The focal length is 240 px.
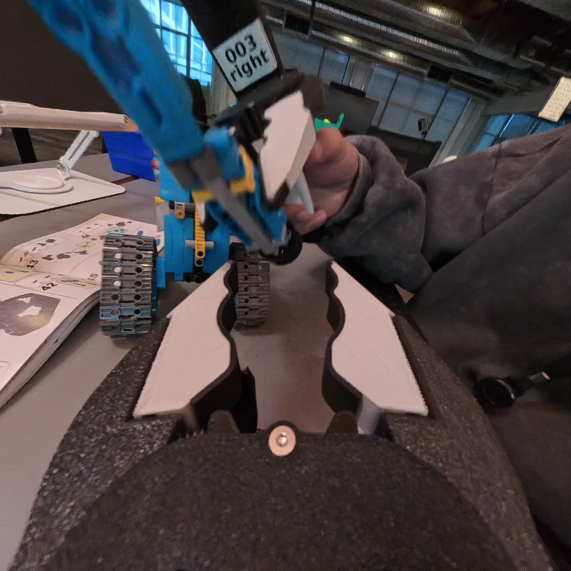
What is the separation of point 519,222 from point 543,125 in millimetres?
6622

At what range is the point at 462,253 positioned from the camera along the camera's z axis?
329 millimetres

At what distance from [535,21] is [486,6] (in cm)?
69.6

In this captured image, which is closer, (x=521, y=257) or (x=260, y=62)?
(x=260, y=62)

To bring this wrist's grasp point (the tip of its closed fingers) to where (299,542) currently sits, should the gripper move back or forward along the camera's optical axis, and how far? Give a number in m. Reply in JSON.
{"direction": "back", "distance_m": 0.114}

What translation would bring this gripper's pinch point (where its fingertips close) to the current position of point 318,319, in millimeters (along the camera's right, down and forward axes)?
(45, 60, 173)

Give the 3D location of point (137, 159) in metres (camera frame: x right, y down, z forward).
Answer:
(-0.356, -0.305, 0.578)

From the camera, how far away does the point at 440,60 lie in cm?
449.6

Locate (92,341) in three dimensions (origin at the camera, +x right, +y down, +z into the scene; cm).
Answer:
(-17.7, 5.1, 22.0)

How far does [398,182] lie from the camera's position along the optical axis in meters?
0.27

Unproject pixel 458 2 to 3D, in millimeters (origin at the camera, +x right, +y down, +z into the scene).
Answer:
(2545, -4167, 3531)

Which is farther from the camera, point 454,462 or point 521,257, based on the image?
point 521,257

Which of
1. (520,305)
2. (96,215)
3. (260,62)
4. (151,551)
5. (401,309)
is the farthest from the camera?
(96,215)

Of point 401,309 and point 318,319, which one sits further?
point 401,309

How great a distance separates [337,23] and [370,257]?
646.4 cm

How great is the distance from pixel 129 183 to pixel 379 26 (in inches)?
233.16

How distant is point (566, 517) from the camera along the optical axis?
0.17 meters

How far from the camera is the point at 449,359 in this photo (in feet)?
0.99

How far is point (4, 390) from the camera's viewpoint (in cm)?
16.7

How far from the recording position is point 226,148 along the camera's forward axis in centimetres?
7.4

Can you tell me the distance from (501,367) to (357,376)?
286mm

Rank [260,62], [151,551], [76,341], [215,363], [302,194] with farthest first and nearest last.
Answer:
1. [76,341]
2. [260,62]
3. [302,194]
4. [215,363]
5. [151,551]

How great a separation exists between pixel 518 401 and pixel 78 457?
333 millimetres

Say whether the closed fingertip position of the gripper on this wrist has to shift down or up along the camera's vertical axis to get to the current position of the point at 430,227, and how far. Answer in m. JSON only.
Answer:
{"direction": "up", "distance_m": 0.072}

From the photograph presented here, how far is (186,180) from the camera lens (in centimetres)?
7.6

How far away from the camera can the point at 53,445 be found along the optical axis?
0.507 ft

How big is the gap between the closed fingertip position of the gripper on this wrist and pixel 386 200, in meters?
0.18
